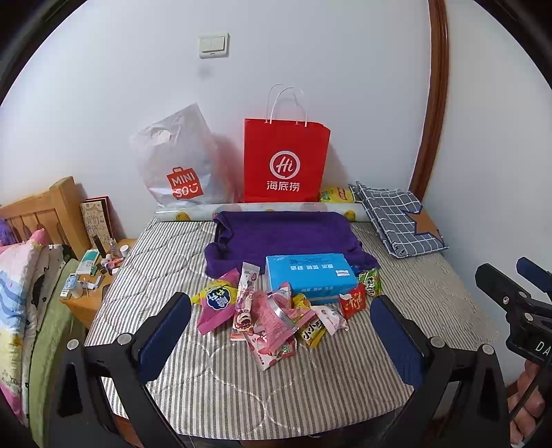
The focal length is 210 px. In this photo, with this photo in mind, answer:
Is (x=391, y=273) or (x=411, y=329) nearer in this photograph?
(x=411, y=329)

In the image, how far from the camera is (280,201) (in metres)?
0.63

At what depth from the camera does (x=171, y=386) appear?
0.693 ft

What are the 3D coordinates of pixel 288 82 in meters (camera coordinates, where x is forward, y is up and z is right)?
(0.522, 0.459, 0.022)

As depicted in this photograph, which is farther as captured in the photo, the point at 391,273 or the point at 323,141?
the point at 323,141

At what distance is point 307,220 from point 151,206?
0.58 m

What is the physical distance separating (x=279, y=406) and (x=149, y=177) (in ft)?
2.01

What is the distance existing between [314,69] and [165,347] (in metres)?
0.72

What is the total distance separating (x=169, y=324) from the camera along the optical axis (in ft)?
0.26

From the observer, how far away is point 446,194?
602 mm

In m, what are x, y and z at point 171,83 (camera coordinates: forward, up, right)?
(0.464, 0.464, -0.334)

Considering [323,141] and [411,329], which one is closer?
[411,329]

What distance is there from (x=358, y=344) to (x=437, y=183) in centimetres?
70.9

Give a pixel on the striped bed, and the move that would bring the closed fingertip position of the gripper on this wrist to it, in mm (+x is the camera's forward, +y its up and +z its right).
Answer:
(242,389), offset (98, -178, -53)

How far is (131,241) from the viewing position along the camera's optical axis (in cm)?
74.4

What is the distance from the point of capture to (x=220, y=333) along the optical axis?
30.1 cm

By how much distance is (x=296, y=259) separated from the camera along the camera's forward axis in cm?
38.3

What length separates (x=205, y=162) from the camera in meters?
0.50
